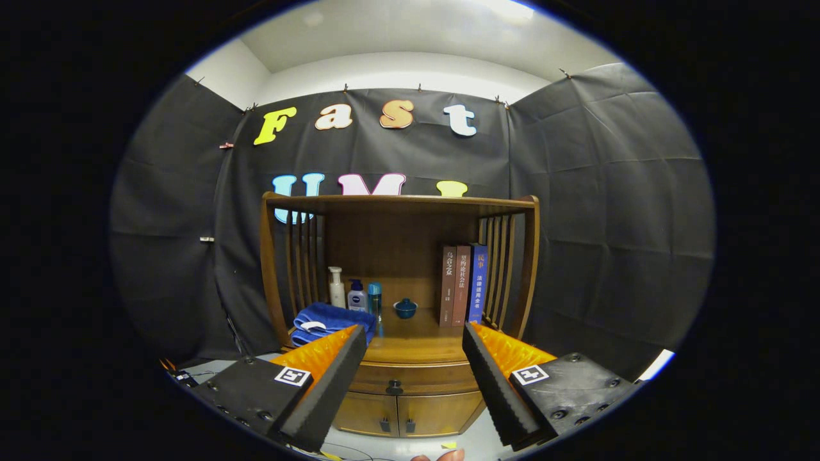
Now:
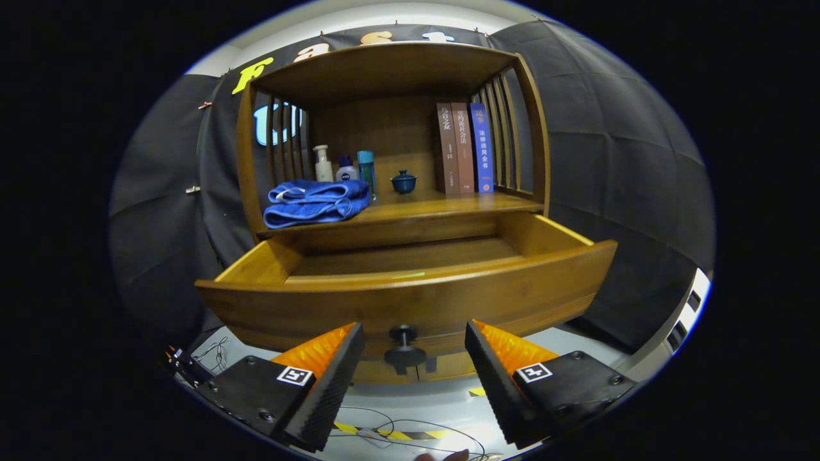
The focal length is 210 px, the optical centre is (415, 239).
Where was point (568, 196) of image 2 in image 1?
[554, 302]
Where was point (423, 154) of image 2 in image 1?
[425, 279]
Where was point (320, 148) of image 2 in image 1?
[335, 271]
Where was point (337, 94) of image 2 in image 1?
[353, 212]
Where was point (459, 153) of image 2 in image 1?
[455, 296]
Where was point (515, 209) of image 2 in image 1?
hidden
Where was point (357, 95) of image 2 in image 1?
[372, 214]
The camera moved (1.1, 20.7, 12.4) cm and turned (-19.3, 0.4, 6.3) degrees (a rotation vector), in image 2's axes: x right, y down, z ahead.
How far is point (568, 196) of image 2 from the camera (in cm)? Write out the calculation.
Same point in image 1: (554, 302)
Lens distortion: too large to triangulate
Depth by eye ~ 71.1 cm
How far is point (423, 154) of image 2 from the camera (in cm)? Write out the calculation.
Same point in image 1: (425, 279)
Lens distortion: too large to triangulate
Depth by eye ~ 60.2 cm
